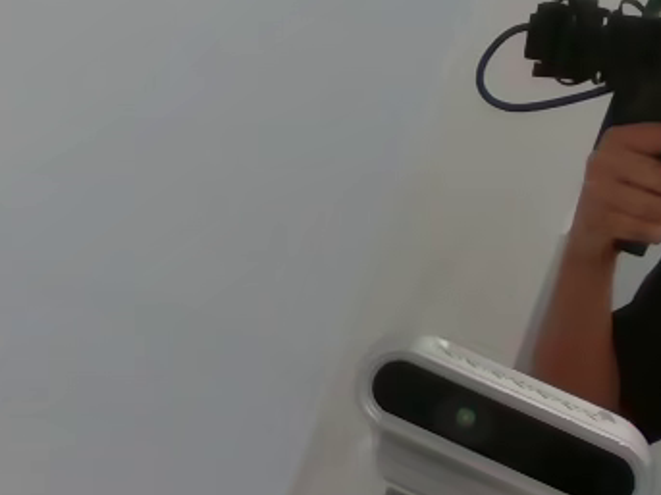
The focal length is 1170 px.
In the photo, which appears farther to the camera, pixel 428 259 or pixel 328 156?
pixel 428 259

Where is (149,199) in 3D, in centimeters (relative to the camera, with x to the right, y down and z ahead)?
(-10.4, -2.8, 68.5)

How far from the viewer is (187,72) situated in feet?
2.25

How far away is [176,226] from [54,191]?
0.07 metres

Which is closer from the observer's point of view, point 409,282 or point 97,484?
point 97,484

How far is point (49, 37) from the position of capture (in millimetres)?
681

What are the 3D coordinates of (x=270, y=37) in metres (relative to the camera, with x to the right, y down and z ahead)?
(-0.034, -0.122, 0.690)

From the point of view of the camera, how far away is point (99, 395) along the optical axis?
2.235 feet

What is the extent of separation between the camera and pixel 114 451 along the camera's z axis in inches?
26.82

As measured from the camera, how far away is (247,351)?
0.69m

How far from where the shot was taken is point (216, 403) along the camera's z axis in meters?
0.69

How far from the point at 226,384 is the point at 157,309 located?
5.9 cm

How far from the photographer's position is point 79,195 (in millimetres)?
682

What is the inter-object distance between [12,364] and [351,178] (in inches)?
8.78

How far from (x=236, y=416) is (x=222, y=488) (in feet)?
0.14

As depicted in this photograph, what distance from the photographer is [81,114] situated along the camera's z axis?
0.68 m

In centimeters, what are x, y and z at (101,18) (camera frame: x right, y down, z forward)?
(-13.0, -13.0, 68.4)

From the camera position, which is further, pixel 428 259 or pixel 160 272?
pixel 428 259

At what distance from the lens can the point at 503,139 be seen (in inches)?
58.16

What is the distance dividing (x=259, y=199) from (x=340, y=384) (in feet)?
0.39

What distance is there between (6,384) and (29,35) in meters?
0.20
